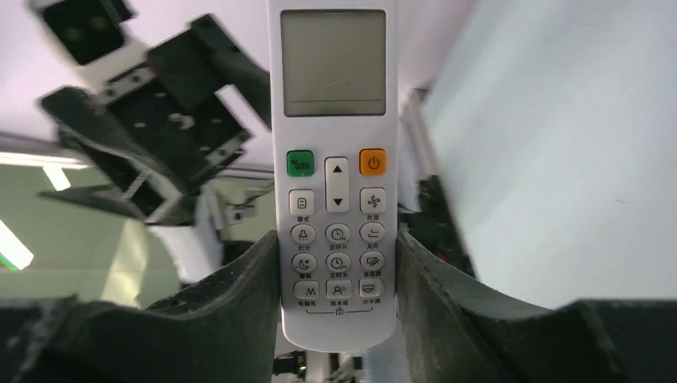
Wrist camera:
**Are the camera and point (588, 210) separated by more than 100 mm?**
Yes.

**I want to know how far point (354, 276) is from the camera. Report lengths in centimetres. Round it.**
13 cm.

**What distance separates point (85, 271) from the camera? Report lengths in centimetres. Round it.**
166 cm.

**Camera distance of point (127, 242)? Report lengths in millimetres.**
1548 mm.

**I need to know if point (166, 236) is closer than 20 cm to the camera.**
No.

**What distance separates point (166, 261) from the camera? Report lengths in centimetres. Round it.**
169 cm.

